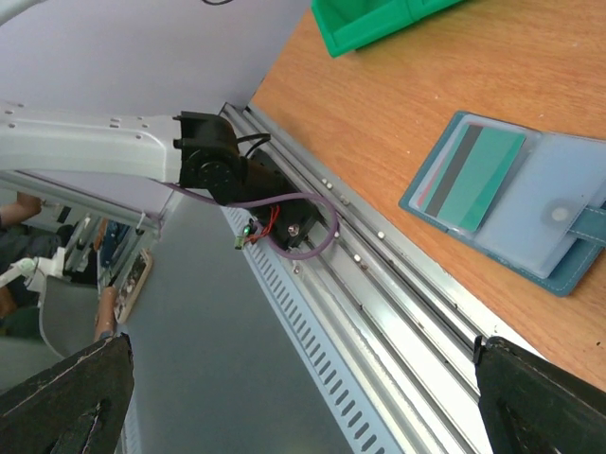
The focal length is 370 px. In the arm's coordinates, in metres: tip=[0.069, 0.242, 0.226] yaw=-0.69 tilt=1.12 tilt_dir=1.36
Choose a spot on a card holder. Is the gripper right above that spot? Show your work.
Card holder: pixel (518, 194)
Spot straight below the gripper: (546, 390)
Error right in the image ≈ 0.022 m, ignoring height (the point only appears left of the landing spot because of the viewpoint)
Error up in the image ≈ 0.129 m
Image right, in the arm's axes = (cos(yaw), sin(yaw)) = (cos(-0.69), sin(-0.69)) = (0.771, -0.637)
Image up, in the arm's axes = (-sin(yaw), cos(yaw)) = (0.637, 0.771)
Move = error right × image right + error up × image up = 0.022 × (0.771, -0.637) + 0.129 × (0.637, 0.771) = (0.099, 0.085) m
New position = tip + move = (0.069, 0.242) + (0.099, 0.085) = (0.168, 0.327) m
Length of the move = √(0.099² + 0.085²) = 0.130 m
Lined up (within 0.02 m)? 0.130 ≥ 0.02, so no
